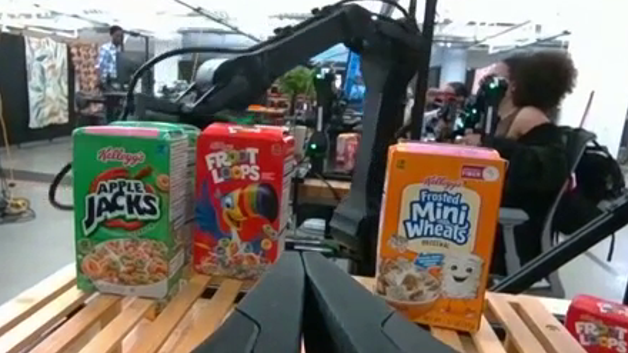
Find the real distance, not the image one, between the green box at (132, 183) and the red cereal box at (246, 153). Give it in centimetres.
approx. 9.3cm
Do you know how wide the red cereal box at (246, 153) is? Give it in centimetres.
approx. 7.7cm
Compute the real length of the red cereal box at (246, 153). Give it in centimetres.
approx. 12.6cm
